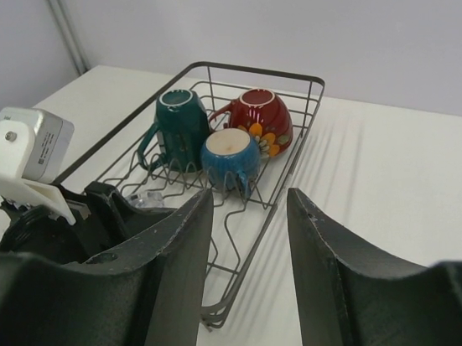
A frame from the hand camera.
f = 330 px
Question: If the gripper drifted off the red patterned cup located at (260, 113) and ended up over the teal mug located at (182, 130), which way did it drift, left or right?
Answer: Left

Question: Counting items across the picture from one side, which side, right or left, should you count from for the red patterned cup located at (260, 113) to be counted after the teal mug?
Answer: Left

